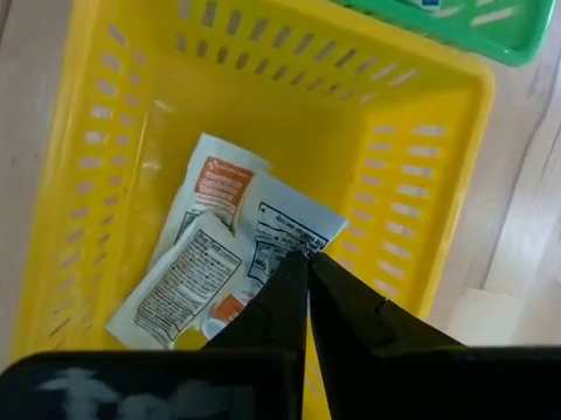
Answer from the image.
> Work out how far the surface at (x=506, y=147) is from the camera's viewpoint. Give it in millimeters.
187 mm
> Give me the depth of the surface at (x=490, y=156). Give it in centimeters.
18.5 cm
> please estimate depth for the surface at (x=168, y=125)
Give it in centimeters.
14.4 cm
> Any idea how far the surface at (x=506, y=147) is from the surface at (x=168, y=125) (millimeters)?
159 mm
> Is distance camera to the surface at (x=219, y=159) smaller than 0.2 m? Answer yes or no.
yes
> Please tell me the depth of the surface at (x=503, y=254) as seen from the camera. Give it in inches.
7.8 in
